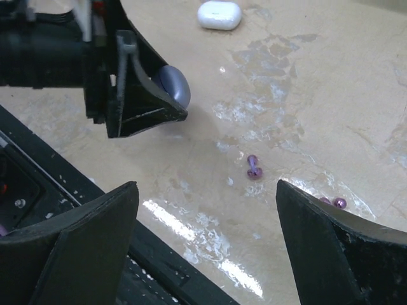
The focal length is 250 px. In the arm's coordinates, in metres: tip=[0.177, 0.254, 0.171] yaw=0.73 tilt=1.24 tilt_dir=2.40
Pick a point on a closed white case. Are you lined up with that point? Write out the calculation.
Closed white case: at (219, 13)
Spot straight below the gripper: (244, 215)
Gap right in the image ≈ -0.016 m
Gap up in the image ≈ 0.280 m
Image right, in the arm's axes = (cos(yaw), sin(yaw)) = (cos(0.73), sin(0.73)) = (0.745, 0.667)
Image up, in the arm's axes = (-sin(yaw), cos(yaw)) = (-0.667, 0.745)
Move = gap right * image right + gap up * image up = -0.016 * (0.745, 0.667) + 0.280 * (-0.667, 0.745) = (-0.199, 0.198) m
Goal = tip + move = (0.177, 0.254) + (-0.199, 0.198) = (-0.022, 0.452) m
Distance to move = sqrt((-0.199)^2 + 0.198^2) = 0.281 m
Lined up (within 0.02 m)? 0.281 >= 0.02, so no
